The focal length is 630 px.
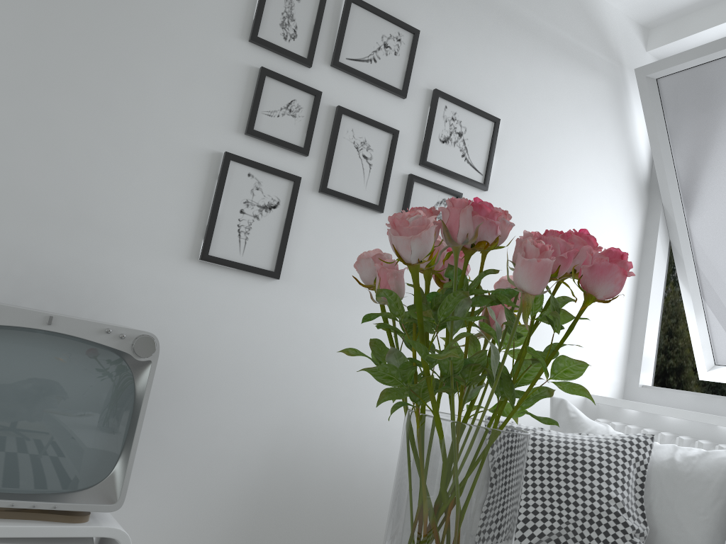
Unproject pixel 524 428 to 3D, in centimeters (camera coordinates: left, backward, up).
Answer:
(-46, -179, -45)

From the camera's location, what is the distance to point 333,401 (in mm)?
1880

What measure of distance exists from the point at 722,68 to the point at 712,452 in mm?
1401

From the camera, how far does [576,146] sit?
2442 mm

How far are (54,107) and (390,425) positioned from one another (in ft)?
4.25

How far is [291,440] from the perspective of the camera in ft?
5.94

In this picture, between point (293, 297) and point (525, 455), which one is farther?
point (293, 297)

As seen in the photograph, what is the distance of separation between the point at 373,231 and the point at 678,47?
5.34ft

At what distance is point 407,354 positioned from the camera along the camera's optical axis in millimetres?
2017

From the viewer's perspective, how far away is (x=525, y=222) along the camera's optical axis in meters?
2.29

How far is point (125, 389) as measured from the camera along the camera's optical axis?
124cm

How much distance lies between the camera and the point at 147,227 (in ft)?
5.33

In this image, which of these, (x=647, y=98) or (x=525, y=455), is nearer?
(x=525, y=455)

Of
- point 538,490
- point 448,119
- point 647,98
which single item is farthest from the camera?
point 647,98

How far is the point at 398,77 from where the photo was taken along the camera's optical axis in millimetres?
2019

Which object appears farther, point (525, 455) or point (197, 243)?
point (197, 243)

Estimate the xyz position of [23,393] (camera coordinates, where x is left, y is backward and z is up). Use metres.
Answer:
(0.62, -1.14, -0.22)

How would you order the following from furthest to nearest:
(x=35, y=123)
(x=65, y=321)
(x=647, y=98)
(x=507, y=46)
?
(x=647, y=98)
(x=507, y=46)
(x=35, y=123)
(x=65, y=321)

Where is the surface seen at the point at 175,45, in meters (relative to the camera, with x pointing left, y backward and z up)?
(0.50, -1.67, 0.60)

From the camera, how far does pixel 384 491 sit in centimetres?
196

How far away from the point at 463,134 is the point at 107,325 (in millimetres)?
1381

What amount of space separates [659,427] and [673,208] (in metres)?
0.90

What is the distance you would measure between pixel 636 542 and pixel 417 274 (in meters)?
1.26
